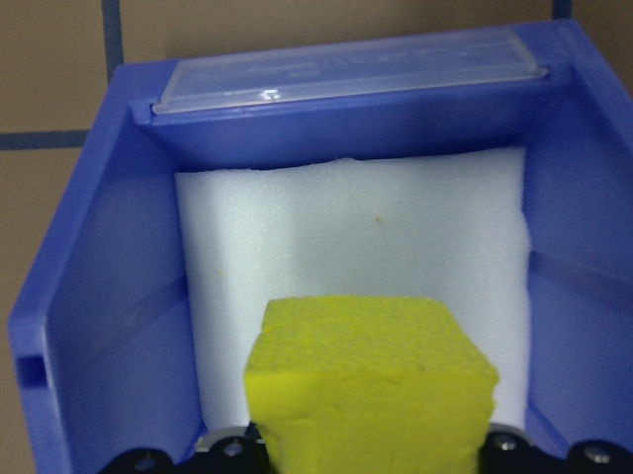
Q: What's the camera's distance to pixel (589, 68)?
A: 19.4 cm
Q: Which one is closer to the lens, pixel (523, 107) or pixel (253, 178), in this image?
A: pixel (523, 107)
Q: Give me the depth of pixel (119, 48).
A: 27.2 cm
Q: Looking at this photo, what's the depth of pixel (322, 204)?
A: 24.8 cm
